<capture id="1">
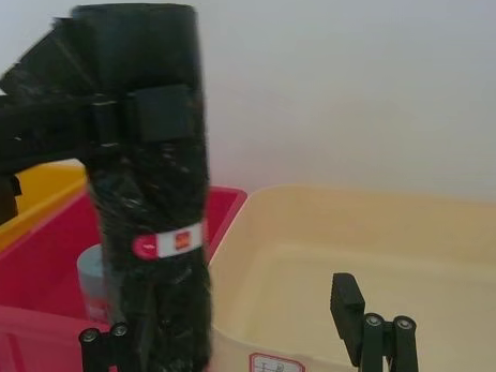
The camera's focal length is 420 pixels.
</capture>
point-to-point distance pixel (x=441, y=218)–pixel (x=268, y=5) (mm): 285
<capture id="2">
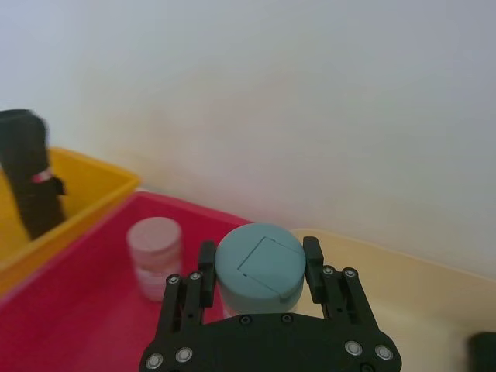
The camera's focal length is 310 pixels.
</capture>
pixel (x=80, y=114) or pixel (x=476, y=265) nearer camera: pixel (x=476, y=265)
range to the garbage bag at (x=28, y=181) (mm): 337
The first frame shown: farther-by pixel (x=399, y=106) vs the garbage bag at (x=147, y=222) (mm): 290
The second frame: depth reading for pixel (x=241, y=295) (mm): 153
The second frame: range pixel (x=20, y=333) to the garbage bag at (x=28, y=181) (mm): 161
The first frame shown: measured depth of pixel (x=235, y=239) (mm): 381
